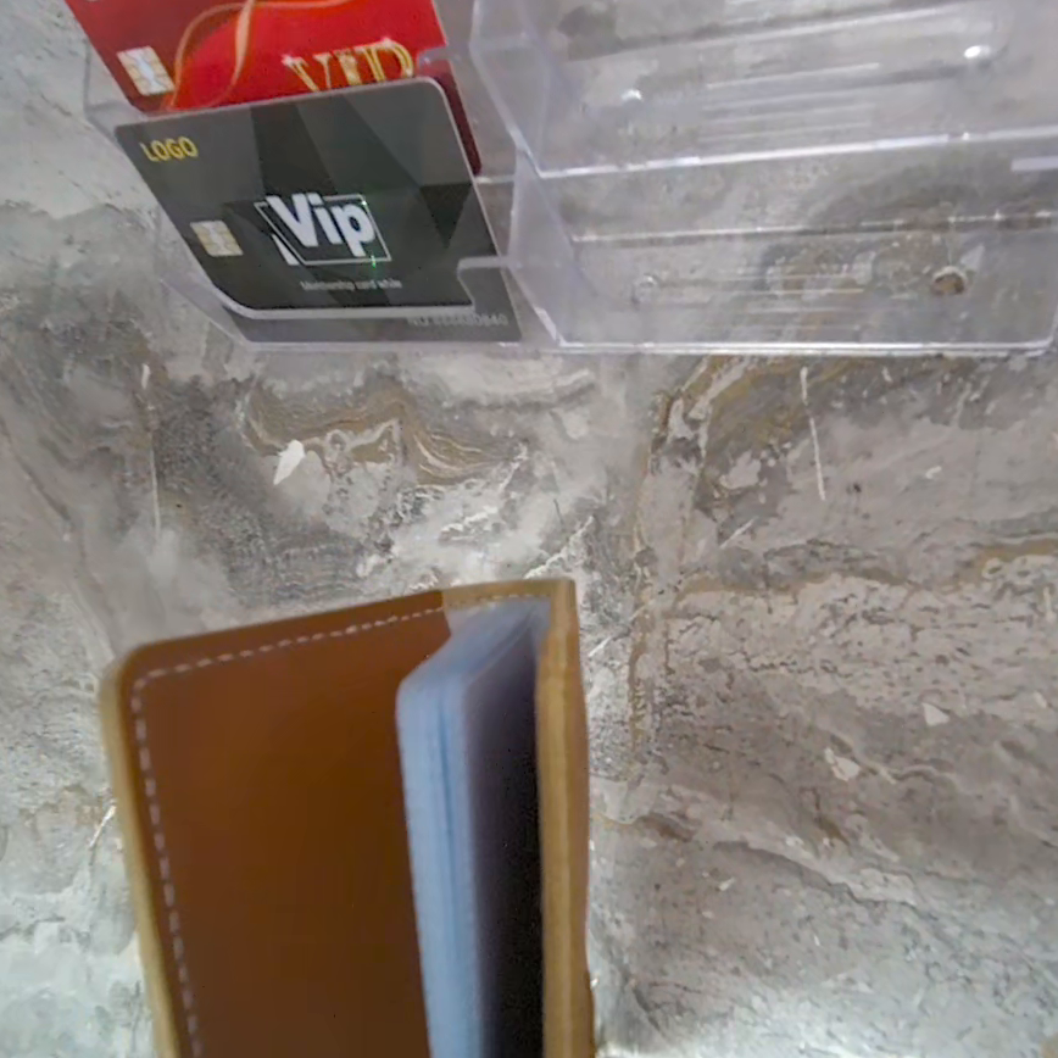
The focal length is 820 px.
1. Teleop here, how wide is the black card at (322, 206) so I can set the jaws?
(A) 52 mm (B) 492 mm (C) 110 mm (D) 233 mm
(A)
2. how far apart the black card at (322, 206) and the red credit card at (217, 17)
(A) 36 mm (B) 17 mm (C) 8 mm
(A)
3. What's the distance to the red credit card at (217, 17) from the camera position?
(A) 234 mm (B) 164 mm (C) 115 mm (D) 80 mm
(B)
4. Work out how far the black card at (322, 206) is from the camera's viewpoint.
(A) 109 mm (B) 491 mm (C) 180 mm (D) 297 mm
(C)
